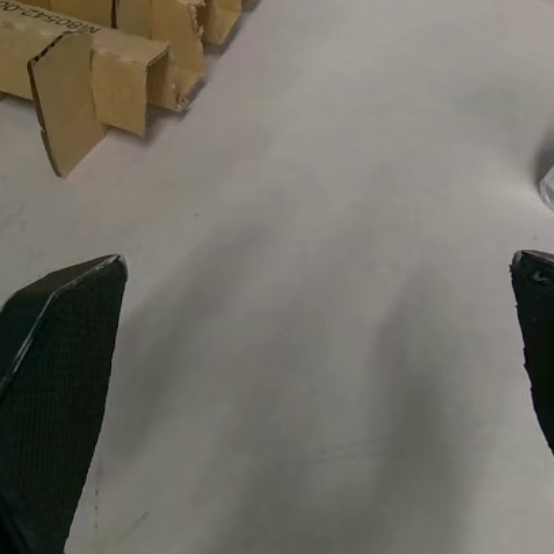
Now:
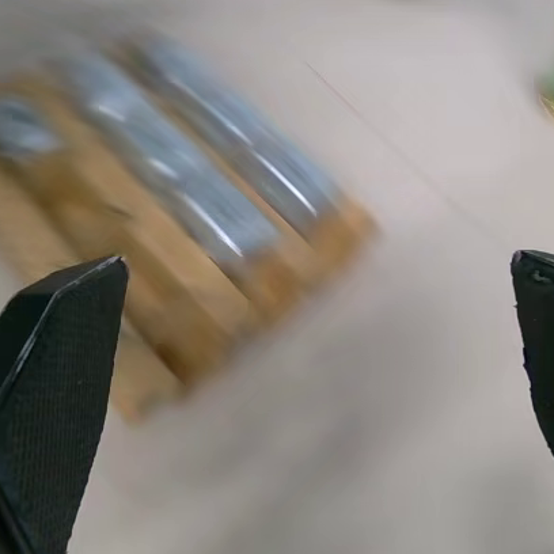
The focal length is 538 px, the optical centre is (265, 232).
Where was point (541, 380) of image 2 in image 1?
on the gripper
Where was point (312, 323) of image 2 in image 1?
[256, 27]
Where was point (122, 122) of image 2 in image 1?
out of view
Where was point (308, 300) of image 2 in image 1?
[242, 14]
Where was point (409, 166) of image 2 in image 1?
out of view
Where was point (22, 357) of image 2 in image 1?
on the gripper
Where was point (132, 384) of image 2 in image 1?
[100, 53]
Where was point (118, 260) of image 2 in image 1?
on the gripper
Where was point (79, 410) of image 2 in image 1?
on the gripper
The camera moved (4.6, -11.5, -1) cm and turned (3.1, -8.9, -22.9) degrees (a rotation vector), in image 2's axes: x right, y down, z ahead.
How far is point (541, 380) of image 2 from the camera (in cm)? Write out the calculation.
Match in image 1: it moves with the camera, so can't triangulate
Estimated depth ≈ 8.8 cm
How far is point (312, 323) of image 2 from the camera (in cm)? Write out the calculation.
Match in image 1: (256, 27)
Lens distortion: small
With the camera's turn undone = (256, 27) rotated by (-3.1, 8.9, 22.9) degrees = (413, 84)
Shift in y = 84 - 323 = -239 px
Pixels from centre = 84 - 232 = -148 px
Depth = (focal length × move down - pixels from centre × move ahead) / shift = (538 × (-11.5) - (-148) × (-1)) / (-239) = (-6187 - 148) / (-239) = -6335 / (-239) = 26.5 cm
